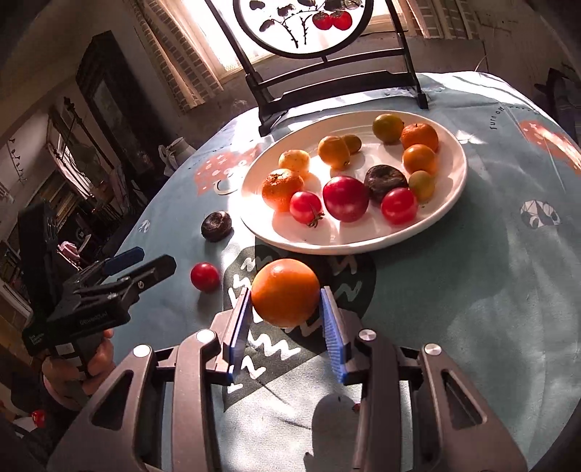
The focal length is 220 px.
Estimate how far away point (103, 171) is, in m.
1.67
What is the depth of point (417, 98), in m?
0.31
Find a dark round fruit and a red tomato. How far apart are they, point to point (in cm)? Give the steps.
Dark round fruit: at (216, 225), depth ≈ 26.4 cm
Red tomato: at (204, 276), depth ≈ 21.3 cm
Gap in the image plane ≈ 5.4 cm
Depth gap = 26.4 − 21.3 = 5.1 cm
Total distance = √(gap in the image plane² + depth gap²) = √(5.4² + 5.1²) = 7.4 cm
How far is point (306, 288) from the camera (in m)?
0.11
